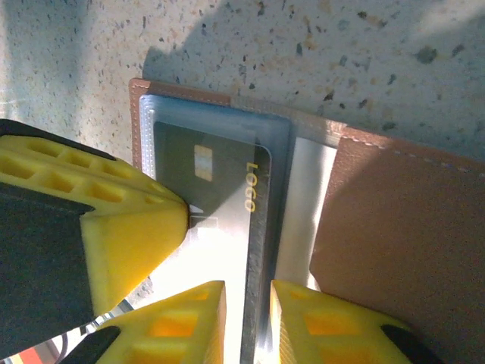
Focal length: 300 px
The side offset from the fingertips to the grey credit card @ [217, 174] works out to 1.0 cm left.
Depth-wise, along the approach, the grey credit card @ [217, 174] lies in front of the fingers by 1.8 cm.
